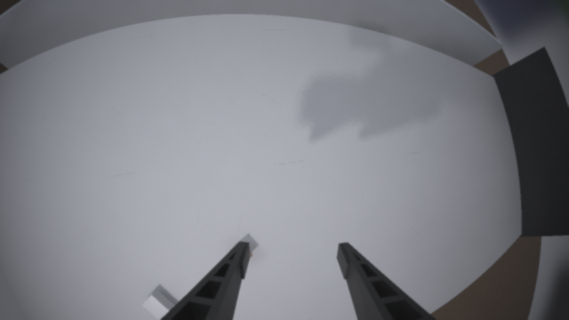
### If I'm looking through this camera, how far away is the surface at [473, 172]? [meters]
0.425 meters

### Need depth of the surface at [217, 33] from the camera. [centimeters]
33.5 centimeters

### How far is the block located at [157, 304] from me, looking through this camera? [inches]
8.6 inches

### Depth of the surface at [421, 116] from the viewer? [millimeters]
404 millimeters

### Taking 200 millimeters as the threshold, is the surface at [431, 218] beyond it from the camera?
yes

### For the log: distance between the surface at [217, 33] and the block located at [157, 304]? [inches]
17.2 inches

